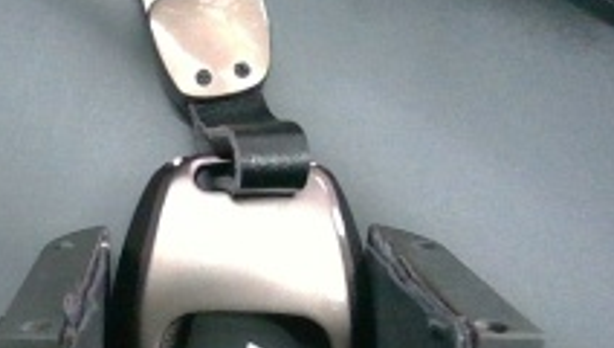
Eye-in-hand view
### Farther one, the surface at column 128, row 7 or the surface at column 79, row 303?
That's the surface at column 128, row 7.

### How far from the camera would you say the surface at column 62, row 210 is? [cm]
Approximately 11.0 cm.

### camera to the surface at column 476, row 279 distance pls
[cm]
Close to 8.3 cm.

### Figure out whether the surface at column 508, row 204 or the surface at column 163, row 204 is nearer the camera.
The surface at column 163, row 204 is nearer.

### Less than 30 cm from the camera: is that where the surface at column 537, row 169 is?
Yep

